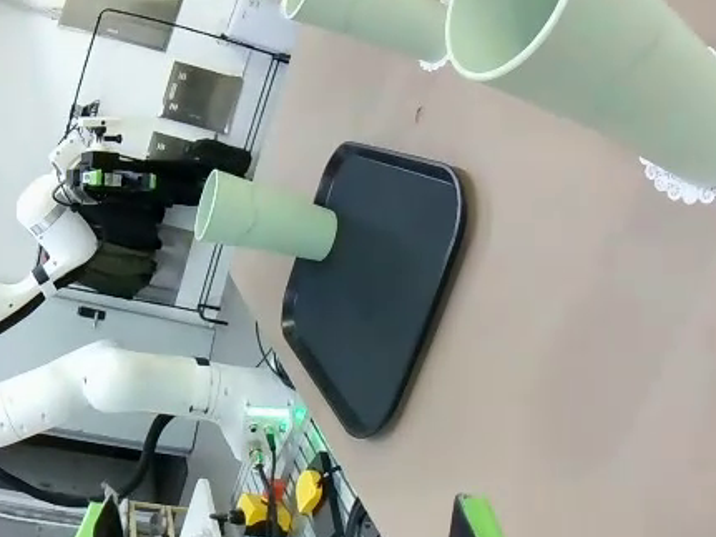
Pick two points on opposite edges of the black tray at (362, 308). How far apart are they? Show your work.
Real size: about 26.5 cm
Edge pixels: (331, 406), (409, 157)
Size in pixels = sqrt((409 - 331)^2 + (406 - 157)^2) = 261 px
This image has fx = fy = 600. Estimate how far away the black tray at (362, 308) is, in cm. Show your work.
Distance from the camera = focal length * real size / size in pixels = 600 * 26.5 / 261 = 60.9 cm
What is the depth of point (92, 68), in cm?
377.5
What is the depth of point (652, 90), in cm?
19.7
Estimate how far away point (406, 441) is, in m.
0.50
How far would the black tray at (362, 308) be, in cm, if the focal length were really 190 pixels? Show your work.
Distance from the camera = focal length * real size / size in pixels = 190 * 26.5 / 261 = 19.3 cm
